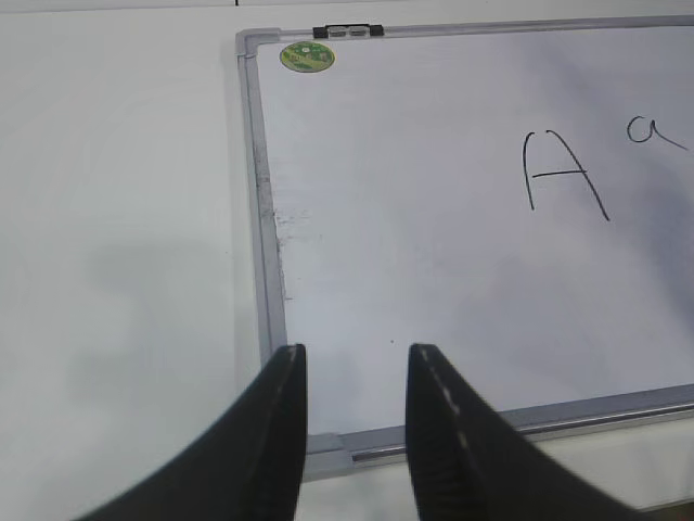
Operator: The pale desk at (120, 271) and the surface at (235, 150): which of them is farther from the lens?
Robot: the surface at (235, 150)
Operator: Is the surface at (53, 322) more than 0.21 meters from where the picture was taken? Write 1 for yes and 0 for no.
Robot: 1
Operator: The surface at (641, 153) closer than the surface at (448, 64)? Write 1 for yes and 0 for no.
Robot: 1
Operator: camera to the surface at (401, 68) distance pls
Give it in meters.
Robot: 0.54 meters
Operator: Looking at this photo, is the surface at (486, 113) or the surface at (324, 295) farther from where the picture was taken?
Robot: the surface at (486, 113)
